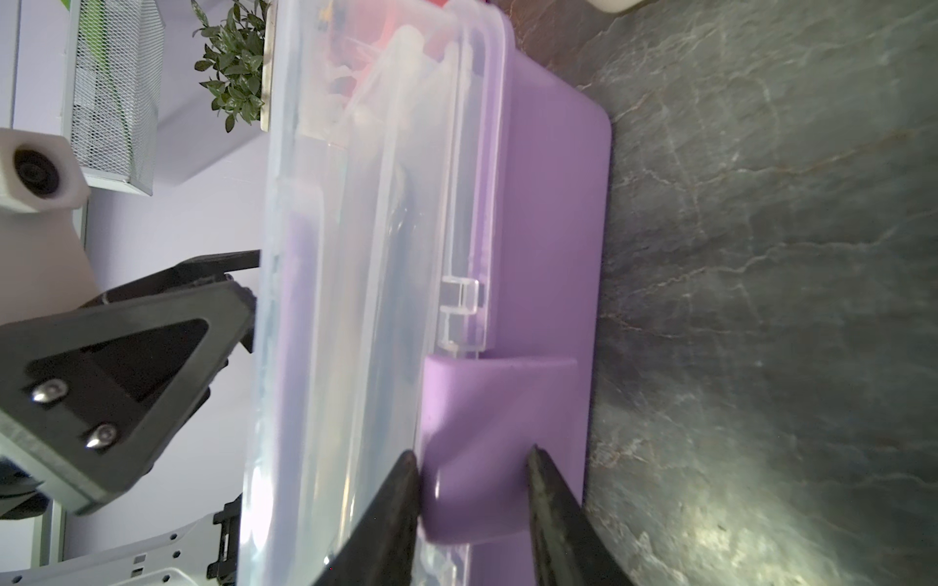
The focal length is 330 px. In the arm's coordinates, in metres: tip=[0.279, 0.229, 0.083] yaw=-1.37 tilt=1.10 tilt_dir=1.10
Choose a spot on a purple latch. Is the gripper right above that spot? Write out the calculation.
Purple latch: pixel (497, 406)
Spot straight below the gripper: (621, 433)
Gap right in the image ≈ 0.011 m (measured parallel to the ground, though from here the point appears left of the landing spot)
Gap up in the image ≈ 0.019 m
Image right, in the arm's axes = (cos(yaw), sin(yaw)) = (cos(-1.37), sin(-1.37)) = (0.199, -0.980)
Image up, in the arm's axes = (-sin(yaw), cos(yaw)) = (0.980, 0.199)
Move = gap right × image right + gap up × image up = 0.011 × (0.199, -0.980) + 0.019 × (0.980, 0.199) = (0.021, -0.007) m
New position = tip + move = (0.279, 0.229) + (0.021, -0.007) = (0.300, 0.222) m
Distance to move = √(0.021² + (-0.007)²) = 0.022 m
Lined up (within 0.02 m)? 0.022 ≥ 0.02, so no
